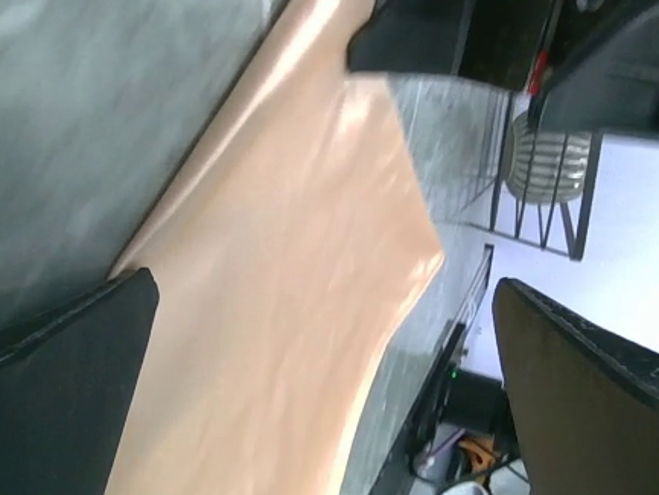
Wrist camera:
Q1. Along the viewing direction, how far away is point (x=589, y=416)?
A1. 9.0 cm.

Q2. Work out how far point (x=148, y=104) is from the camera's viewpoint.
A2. 14.5 cm.

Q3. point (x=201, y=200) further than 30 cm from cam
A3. Nope.

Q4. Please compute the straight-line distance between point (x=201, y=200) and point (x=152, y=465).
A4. 7.9 cm.

